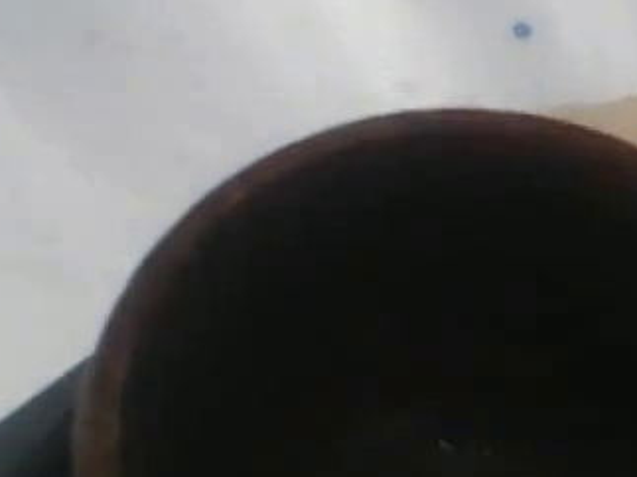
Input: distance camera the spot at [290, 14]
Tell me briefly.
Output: The distance between the lens and the spot at [290, 14] is 447 mm.
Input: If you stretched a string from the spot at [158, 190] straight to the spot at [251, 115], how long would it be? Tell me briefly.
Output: Going straight from the spot at [158, 190] to the spot at [251, 115] covers 68 mm.
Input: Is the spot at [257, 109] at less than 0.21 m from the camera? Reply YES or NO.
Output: NO
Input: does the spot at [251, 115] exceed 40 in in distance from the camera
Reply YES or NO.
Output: NO
